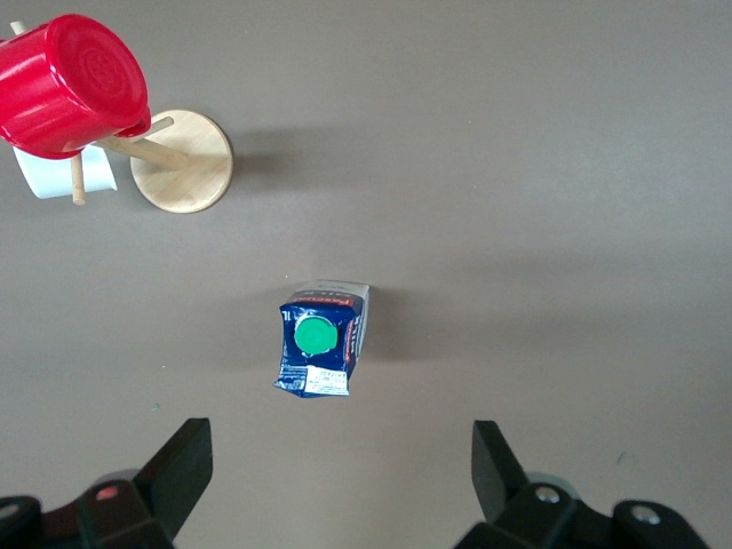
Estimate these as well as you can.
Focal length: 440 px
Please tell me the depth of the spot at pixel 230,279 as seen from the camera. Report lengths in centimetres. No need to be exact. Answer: 57 cm.
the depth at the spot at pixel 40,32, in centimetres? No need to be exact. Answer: The depth is 25 cm.
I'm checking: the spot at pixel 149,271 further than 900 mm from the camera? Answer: Nope
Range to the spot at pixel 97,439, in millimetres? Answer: That's 598 mm.
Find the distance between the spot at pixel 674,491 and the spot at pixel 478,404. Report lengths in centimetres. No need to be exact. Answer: Somewhere around 29 cm.
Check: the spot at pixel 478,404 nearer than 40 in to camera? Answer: Yep
